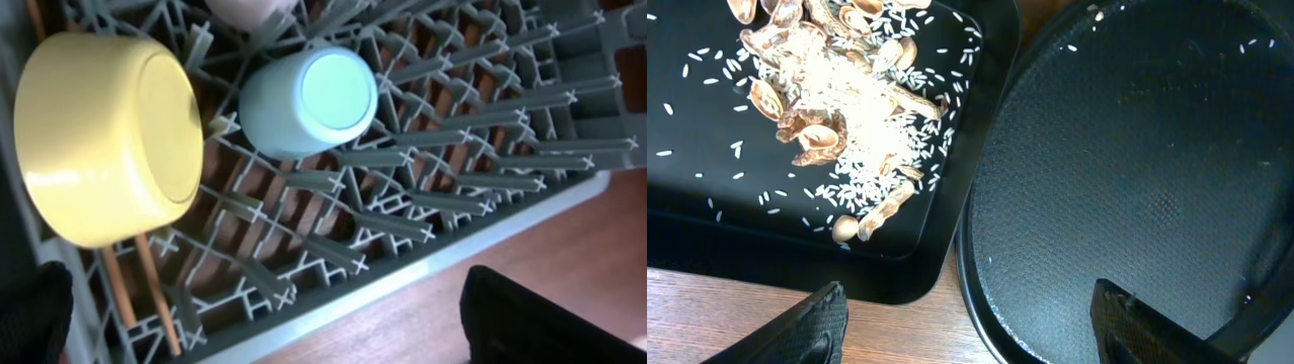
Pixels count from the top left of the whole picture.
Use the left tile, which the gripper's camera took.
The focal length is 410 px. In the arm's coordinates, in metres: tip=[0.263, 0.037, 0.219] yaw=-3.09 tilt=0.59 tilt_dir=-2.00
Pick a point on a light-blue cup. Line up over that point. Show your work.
Light-blue cup: at (310, 102)
Where the gripper would land: (176, 203)
Error right in the picture ≈ 0.062 m
Error up in the picture ≈ 0.065 m
Picture right, in the arm's axes = (cos(yaw), sin(yaw)) = (cos(-3.09), sin(-3.09)) = (-0.999, -0.052)
Picture up, in the arm's axes = (-sin(yaw), cos(yaw)) = (0.052, -0.999)
Move = error right × picture right + error up × picture up = 0.062 × (-0.999, -0.052) + 0.065 × (0.052, -0.999) = (-0.059, -0.068) m
New position = tip + move = (0.263, 0.037) + (-0.059, -0.068) = (0.204, -0.031) m
Distance to move = √((-0.059)² + (-0.068)²) = 0.090 m
Lined up to begin with (within 0.02 m)? 0.090 ≥ 0.02, so no
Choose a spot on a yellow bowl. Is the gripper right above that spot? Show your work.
Yellow bowl: at (105, 136)
Where the gripper would land: (176, 203)
Error right in the picture ≈ -0.043 m
Error up in the picture ≈ 0.040 m
Picture right, in the arm's axes = (cos(yaw), sin(yaw)) = (cos(-3.09), sin(-3.09)) = (-0.999, -0.052)
Picture up, in the arm's axes = (-sin(yaw), cos(yaw)) = (0.052, -0.999)
Move = error right × picture right + error up × picture up = -0.043 × (-0.999, -0.052) + 0.040 × (0.052, -0.999) = (0.045, -0.038) m
New position = tip + move = (0.263, 0.037) + (0.045, -0.038) = (0.308, -0.001) m
Distance to move = √(0.045² + (-0.038)²) = 0.059 m
Lined up (within 0.02 m)? 0.059 ≥ 0.02, so no
